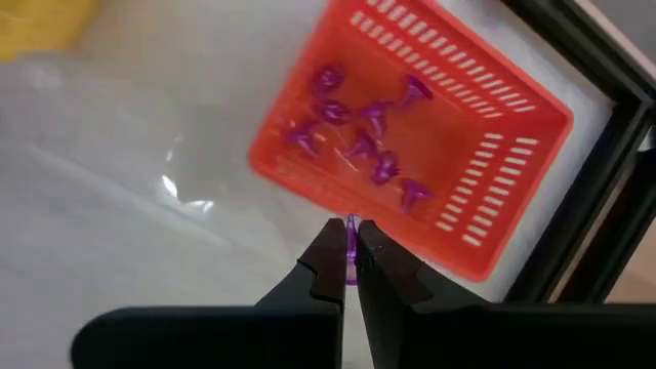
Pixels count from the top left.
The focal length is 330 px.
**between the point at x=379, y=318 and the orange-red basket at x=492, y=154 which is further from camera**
orange-red basket at x=492, y=154

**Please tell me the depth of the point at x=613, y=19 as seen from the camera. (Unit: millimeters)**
255

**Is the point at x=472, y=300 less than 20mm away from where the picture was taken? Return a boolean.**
false

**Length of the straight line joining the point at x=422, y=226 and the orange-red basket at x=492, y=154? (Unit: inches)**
2.7

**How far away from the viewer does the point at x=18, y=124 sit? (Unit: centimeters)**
17.8

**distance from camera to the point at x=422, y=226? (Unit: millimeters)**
237

